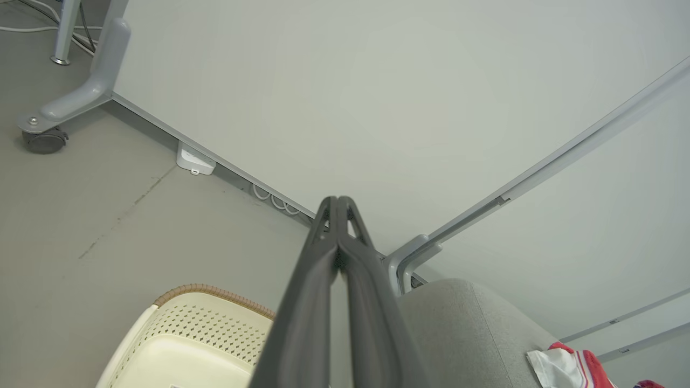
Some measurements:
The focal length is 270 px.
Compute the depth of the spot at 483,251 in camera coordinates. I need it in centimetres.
92.6 cm

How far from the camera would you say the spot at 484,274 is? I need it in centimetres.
100.5 cm

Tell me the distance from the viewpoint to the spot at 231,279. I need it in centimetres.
58.7 cm

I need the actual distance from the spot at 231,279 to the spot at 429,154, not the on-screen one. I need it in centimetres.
56.6 cm

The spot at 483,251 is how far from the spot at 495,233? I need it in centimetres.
9.1 cm

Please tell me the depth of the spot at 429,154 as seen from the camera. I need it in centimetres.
69.2 cm

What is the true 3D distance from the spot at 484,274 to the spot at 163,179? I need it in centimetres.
110.4 cm

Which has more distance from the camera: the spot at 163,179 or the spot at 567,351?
the spot at 163,179

